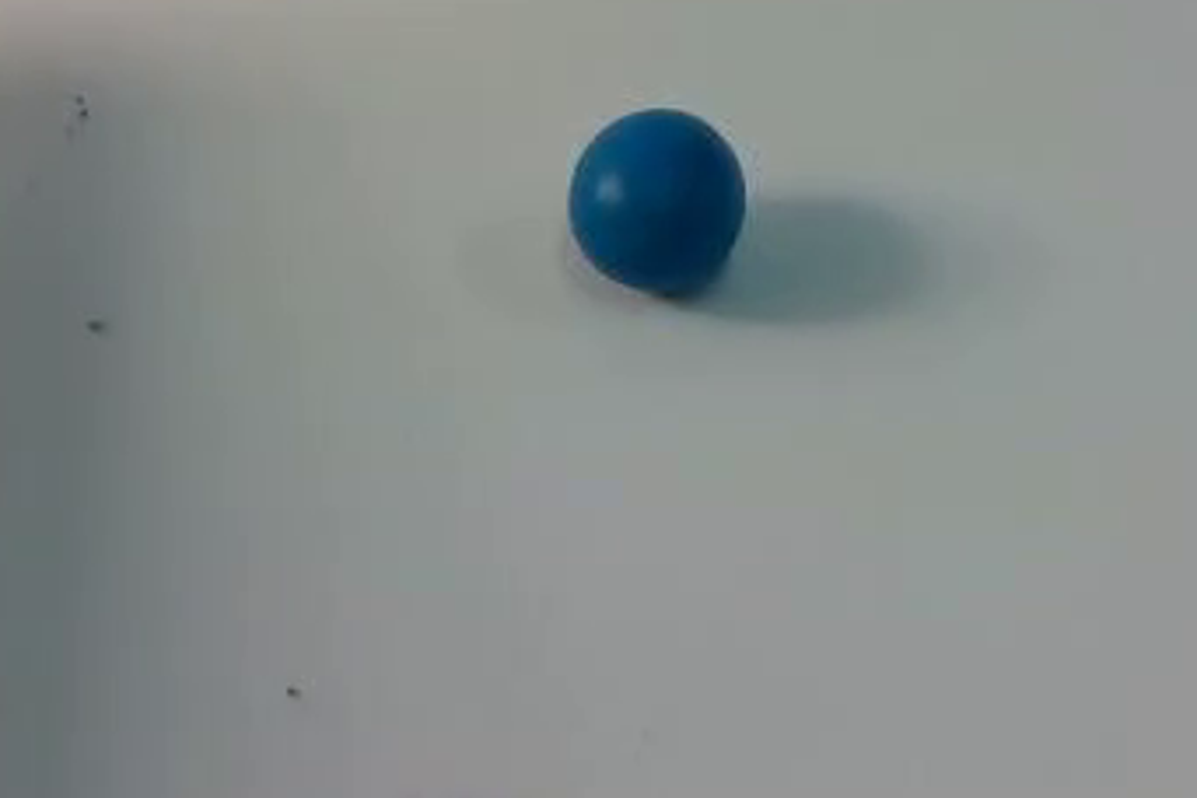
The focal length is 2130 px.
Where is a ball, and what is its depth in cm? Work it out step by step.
Location: (656, 201)
Edge pixels: (632, 287), (682, 112)
Span in the image = √((682 − 632)² + (287 − 112)²) = 182 px
Physical span ≈ 4.4 cm
Depth = focal length × physical span ÷ span in the image = 2130 × 4.4 ÷ 182 = 51.5 cm
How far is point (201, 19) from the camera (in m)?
0.603
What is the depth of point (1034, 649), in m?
0.459
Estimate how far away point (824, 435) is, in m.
0.498
